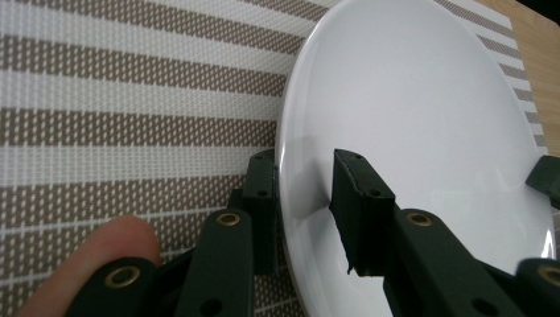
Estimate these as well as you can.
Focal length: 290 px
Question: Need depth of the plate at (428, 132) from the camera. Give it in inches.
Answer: 6.3in

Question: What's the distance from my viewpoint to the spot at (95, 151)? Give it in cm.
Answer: 8.9cm

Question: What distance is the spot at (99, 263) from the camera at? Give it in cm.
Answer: 6.0cm

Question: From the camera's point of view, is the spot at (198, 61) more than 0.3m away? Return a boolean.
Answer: false

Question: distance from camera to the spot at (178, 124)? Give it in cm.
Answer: 10.4cm

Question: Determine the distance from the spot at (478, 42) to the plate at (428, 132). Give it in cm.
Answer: 7.1cm

